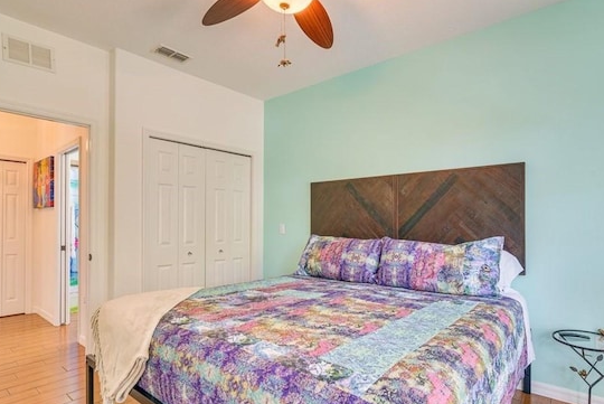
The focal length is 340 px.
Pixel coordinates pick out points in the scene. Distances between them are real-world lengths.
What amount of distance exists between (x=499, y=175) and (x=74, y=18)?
3.36 meters

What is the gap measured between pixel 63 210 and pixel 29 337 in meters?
1.39

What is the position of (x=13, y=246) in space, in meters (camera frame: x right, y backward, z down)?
(-3.72, -4.63, 0.59)

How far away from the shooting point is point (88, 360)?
77.2 inches

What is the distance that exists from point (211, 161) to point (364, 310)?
103 inches

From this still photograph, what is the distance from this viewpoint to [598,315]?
202 centimetres

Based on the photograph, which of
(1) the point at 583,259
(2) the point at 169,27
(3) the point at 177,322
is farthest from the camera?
(2) the point at 169,27

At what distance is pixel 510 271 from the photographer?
7.31 feet

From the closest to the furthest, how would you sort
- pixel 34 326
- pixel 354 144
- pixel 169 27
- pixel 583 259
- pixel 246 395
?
pixel 246 395, pixel 583 259, pixel 169 27, pixel 354 144, pixel 34 326

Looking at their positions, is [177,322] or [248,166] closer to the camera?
[177,322]

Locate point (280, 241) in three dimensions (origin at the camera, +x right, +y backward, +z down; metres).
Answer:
(-0.25, -4.03, 0.47)

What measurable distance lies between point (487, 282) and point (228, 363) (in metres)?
1.65

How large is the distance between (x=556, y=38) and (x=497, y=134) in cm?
72

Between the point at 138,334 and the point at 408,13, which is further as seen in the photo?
the point at 408,13

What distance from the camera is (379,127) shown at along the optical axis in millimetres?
3164

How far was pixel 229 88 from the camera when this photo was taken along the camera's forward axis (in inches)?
153

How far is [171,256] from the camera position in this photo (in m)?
3.41

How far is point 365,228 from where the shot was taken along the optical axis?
10.5ft

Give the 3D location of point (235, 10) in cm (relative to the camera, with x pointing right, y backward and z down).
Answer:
(-38, -198, -110)

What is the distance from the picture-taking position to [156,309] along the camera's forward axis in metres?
1.74

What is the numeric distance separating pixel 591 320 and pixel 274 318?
2047 millimetres

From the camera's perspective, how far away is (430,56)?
2.85 metres

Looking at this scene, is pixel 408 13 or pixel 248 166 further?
pixel 248 166
